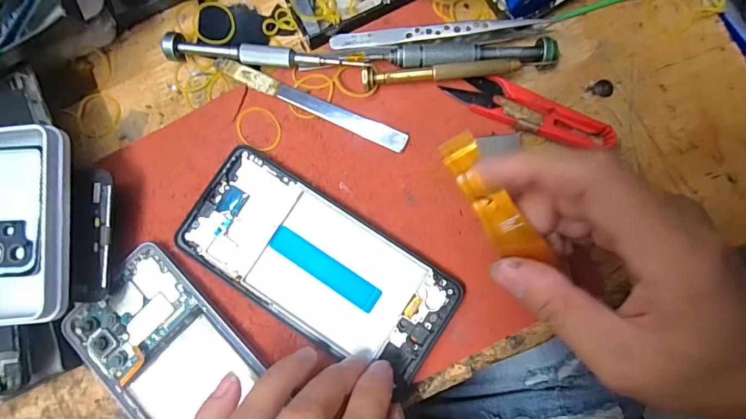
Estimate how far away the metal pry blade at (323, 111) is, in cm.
25.5
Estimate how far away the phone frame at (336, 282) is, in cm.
24.3
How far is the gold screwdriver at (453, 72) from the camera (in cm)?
24.7
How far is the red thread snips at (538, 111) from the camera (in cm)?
24.7
